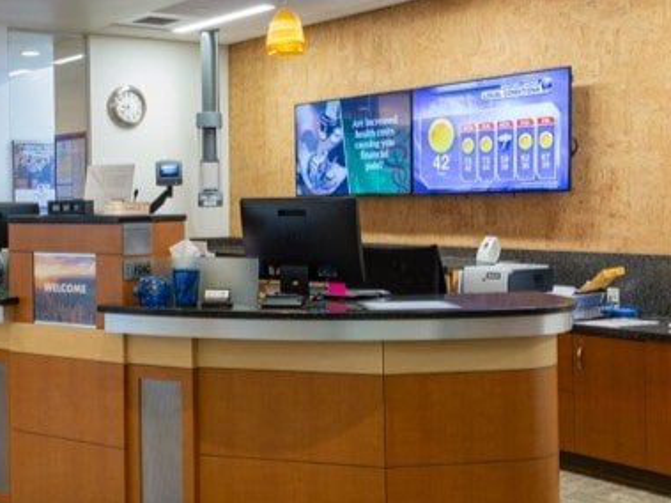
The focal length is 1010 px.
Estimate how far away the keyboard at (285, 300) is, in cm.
431.6
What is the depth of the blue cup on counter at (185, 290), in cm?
418.4
